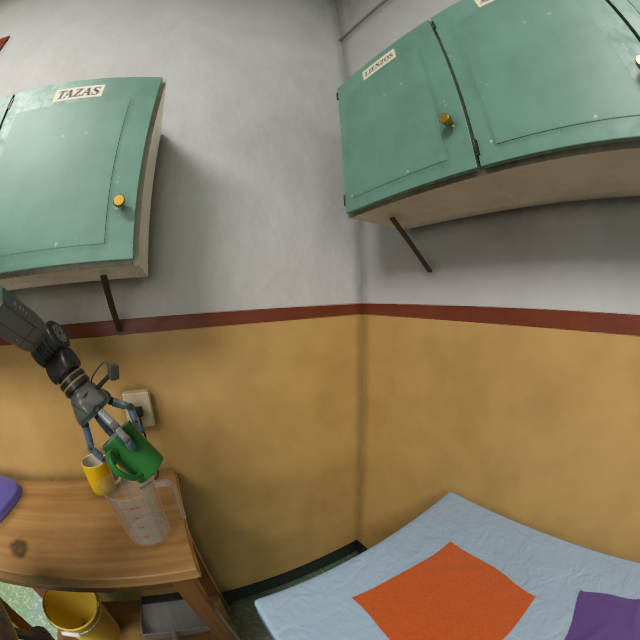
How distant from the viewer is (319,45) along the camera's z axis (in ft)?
2.630

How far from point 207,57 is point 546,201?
110.8cm

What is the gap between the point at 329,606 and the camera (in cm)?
25.7

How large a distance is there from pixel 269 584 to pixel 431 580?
1.036 metres

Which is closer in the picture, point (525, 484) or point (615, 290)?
point (615, 290)

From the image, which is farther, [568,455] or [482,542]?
[568,455]

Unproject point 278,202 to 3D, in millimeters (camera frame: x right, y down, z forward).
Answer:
(-128, -362, 787)

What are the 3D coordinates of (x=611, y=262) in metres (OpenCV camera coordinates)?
(0.556, -0.110, 0.301)

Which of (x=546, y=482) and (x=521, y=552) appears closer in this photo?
(x=521, y=552)

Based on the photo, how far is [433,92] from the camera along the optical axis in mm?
361

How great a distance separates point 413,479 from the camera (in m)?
0.788

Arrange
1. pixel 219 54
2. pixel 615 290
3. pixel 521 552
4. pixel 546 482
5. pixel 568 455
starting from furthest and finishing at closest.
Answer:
1. pixel 219 54
2. pixel 546 482
3. pixel 568 455
4. pixel 615 290
5. pixel 521 552

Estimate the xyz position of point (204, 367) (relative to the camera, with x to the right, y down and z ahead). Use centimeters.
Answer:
(-31.8, 13.1, 70.4)

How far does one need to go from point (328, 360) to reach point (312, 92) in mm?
1028

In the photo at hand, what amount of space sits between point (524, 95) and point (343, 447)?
113.7cm

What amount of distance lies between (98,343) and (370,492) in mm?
1120

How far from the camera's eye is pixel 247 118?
0.701 m

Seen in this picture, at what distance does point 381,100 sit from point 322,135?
438 mm

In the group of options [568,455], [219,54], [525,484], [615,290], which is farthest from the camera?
[219,54]

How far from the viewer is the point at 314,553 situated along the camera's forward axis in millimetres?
950

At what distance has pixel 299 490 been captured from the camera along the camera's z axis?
0.887 m

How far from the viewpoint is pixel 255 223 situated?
0.755 meters

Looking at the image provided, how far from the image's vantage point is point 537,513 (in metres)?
0.407
